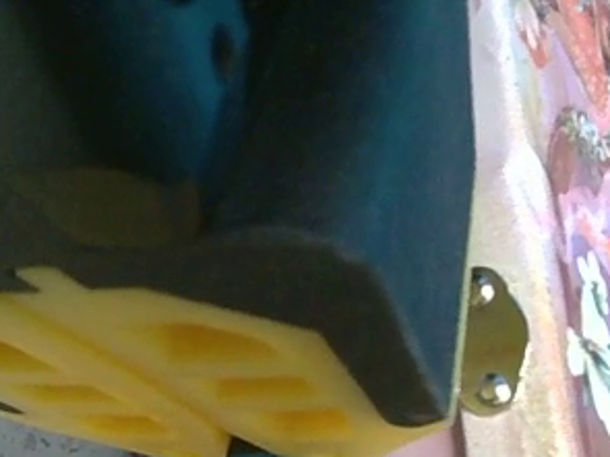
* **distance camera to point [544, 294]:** 12.3 cm
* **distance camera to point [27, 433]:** 16.1 cm
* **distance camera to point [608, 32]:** 20.9 cm
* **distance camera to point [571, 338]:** 12.5 cm
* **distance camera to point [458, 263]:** 6.8 cm
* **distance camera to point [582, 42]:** 18.5 cm
